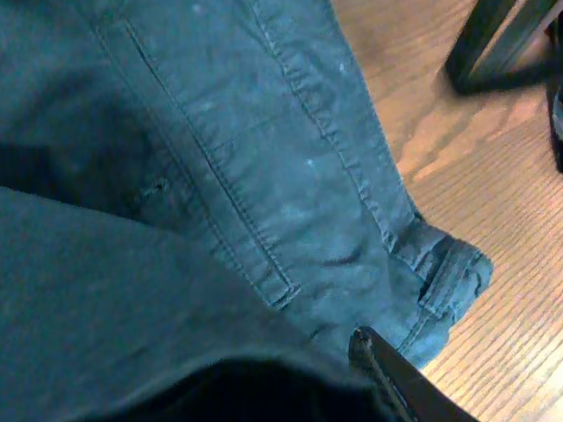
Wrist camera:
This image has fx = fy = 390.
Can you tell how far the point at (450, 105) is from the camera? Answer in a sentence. That's 26.4 cm.
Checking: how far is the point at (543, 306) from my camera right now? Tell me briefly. Somewhere near 25.3 cm.
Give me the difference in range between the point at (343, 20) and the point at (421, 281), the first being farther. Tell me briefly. Something like 4.6 cm.
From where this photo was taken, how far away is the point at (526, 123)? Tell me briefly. 29.0 cm from the camera.
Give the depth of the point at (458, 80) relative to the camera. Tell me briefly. 14.0 cm from the camera.
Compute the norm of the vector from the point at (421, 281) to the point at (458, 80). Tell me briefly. ~10.4 cm
